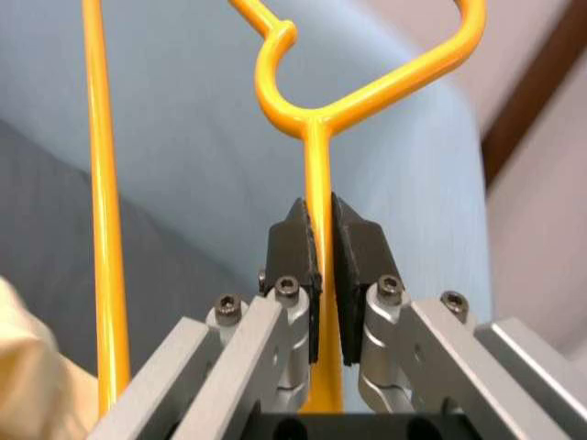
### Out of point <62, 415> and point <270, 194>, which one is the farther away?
Point <270, 194>.

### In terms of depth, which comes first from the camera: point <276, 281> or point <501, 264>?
Point <276, 281>.

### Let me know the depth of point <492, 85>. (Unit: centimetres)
Roughly 50.4 centimetres.

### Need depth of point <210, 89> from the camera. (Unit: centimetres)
Roughly 44.4 centimetres.

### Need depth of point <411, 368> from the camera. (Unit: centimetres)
Roughly 7.7 centimetres.

